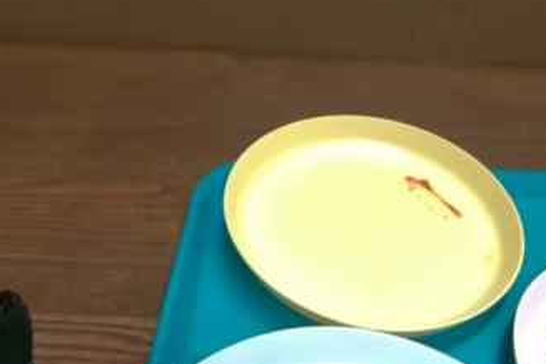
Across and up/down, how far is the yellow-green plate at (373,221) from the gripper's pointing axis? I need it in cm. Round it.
Shift 5 cm right and 14 cm down.
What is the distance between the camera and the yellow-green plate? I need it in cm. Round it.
Estimated at 36 cm.
